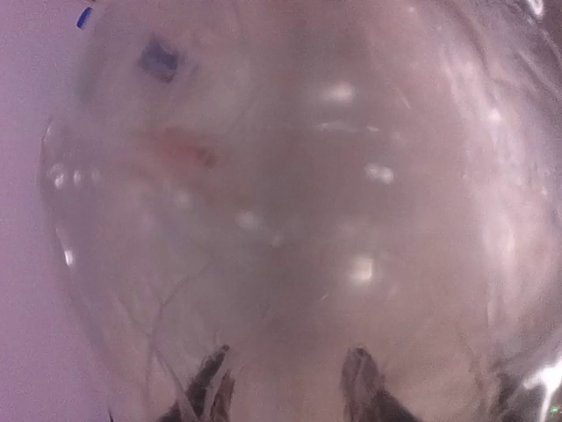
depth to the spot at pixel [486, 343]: 0.266 metres
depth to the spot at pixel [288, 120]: 0.397 metres
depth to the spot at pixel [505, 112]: 0.267 metres
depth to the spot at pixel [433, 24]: 0.312 metres
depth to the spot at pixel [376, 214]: 0.333 metres
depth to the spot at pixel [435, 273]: 0.298 metres
